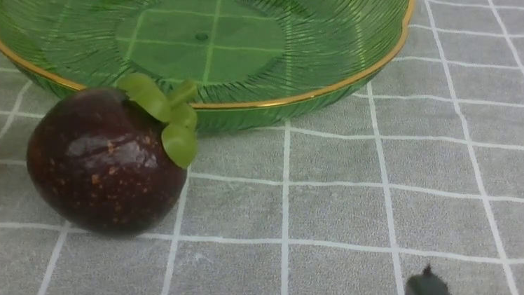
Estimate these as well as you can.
**To centre the mangosteen in the shot, which way should the camera pan, left or right?**
Left

**With col = int(2 * x / width), which index would the mangosteen get, column 0 or column 1?**
Column 0

